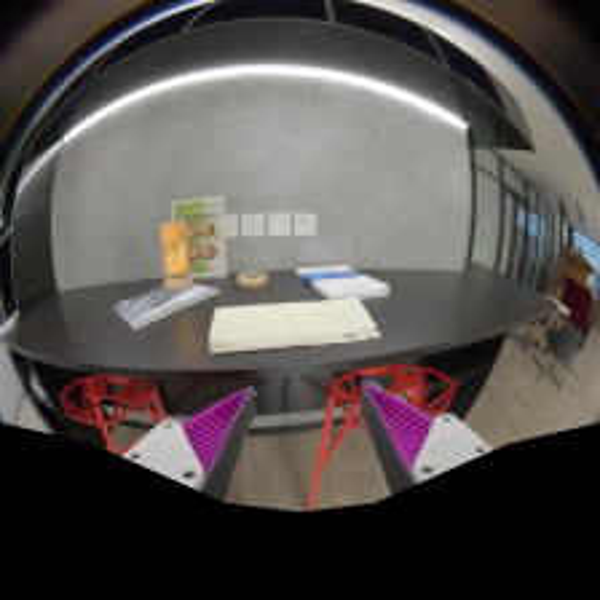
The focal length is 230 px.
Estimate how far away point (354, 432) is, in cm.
131.7
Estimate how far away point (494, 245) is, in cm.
333.5
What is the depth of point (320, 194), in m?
0.867
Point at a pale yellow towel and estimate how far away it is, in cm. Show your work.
Position in the image: (253, 328)
Opposite edges: (211, 331), (368, 317)
Span in pixels = √((368 − 211)² + (331 − 317)²) = 158 px
Real span ≈ 34.6 cm
Depth = focal length × real span / span in pixels = 230 × 34.6 / 158 = 50.4 cm
